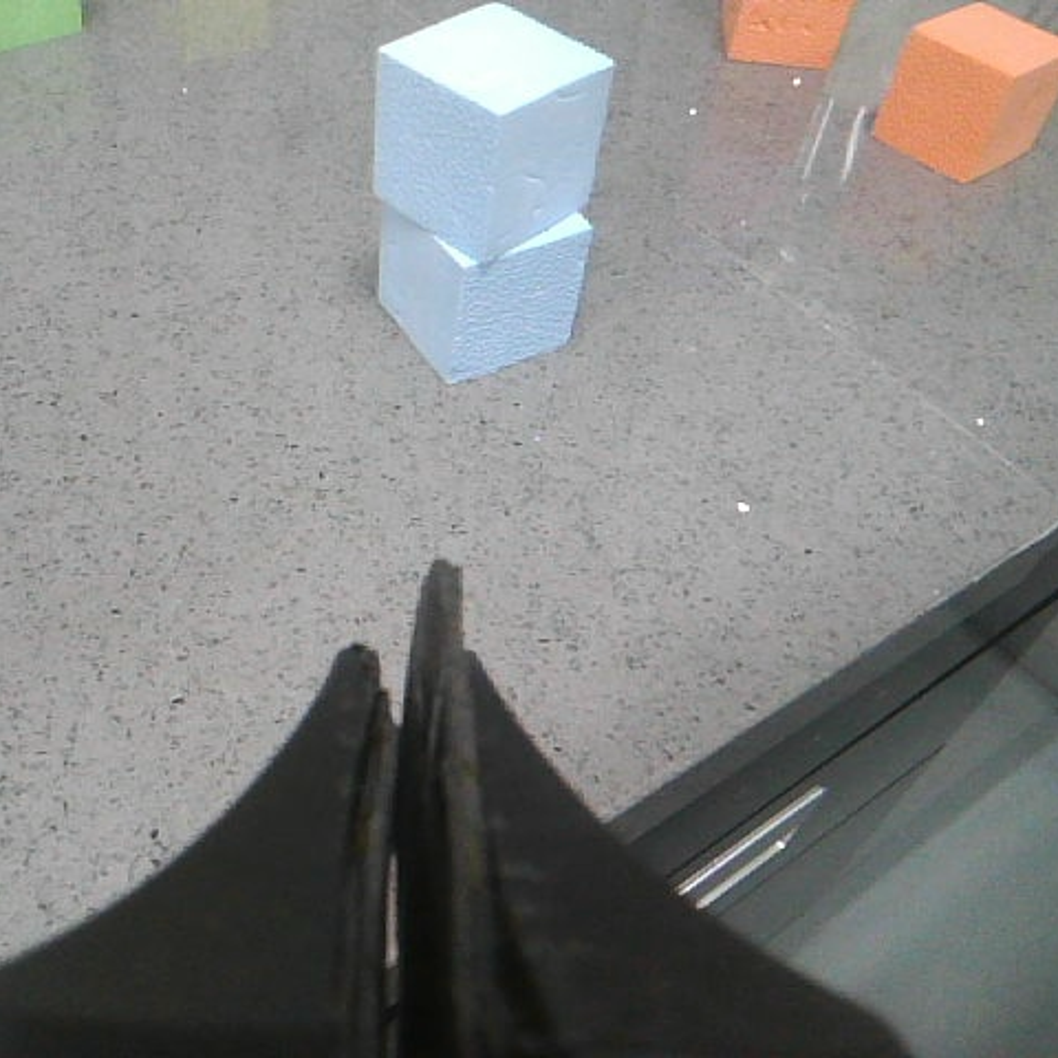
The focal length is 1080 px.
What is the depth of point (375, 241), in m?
0.495
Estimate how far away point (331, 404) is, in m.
0.421
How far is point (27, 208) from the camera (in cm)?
49.7
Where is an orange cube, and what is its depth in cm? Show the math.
Pixel: (977, 87)
Endpoints: (901, 59), (1043, 124)
Span in pixels = √((1043 − 901)² + (124 − 59)²) = 156 px
Physical span ≈ 8.3 cm
Distance = focal length × physical span ÷ span in pixels = 1080 × 8.3 ÷ 156 = 57.5 cm
